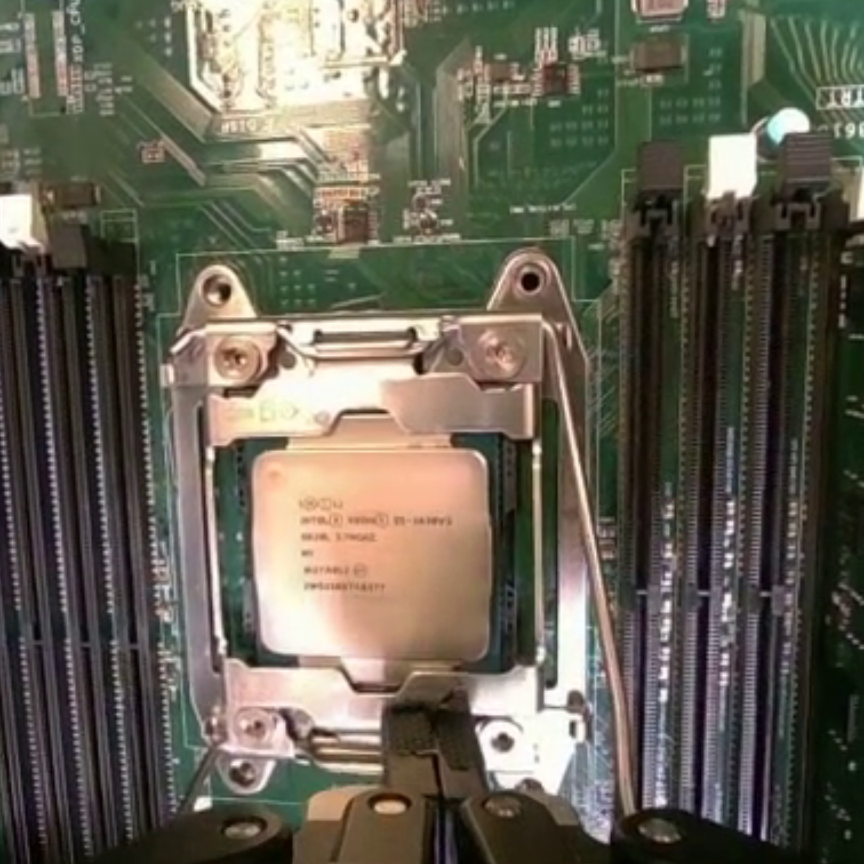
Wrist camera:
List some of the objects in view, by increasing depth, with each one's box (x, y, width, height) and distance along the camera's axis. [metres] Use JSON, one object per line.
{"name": "metal screw", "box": [638, 816, 45, 30], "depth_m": 0.103}
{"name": "metal screw", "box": [370, 795, 41, 21], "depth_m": 0.114}
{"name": "black memory slot", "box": [786, 192, 62, 649], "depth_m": 0.139}
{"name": "black memory slot", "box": [686, 199, 61, 624], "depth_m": 0.139}
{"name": "black memory slot", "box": [624, 206, 55, 596], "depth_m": 0.144}
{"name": "black expansion slot", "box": [619, 142, 67, 663], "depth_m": 0.145}
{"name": "black memory slot", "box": [736, 201, 48, 636], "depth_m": 0.149}
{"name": "metal screw", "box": [480, 331, 46, 46], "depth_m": 0.153}
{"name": "metal CPU socket frame", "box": [165, 249, 432, 544], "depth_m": 0.159}
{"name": "metal screw", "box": [215, 338, 48, 46], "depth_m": 0.162}
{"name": "black memory slot", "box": [96, 281, 78, 551], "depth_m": 0.166}
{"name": "metal screw", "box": [226, 759, 32, 30], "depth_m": 0.183}

